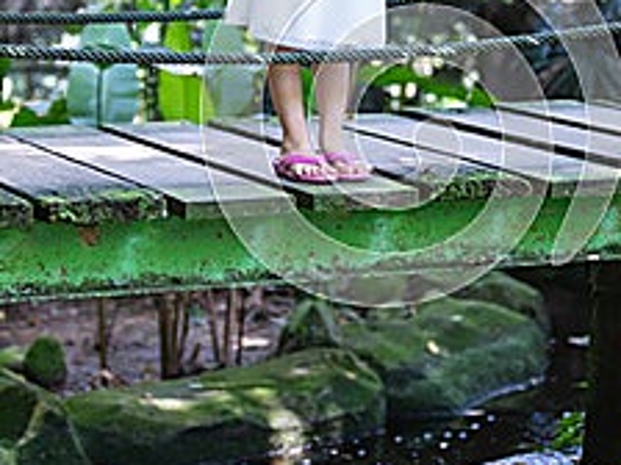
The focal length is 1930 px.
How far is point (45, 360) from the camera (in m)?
6.727
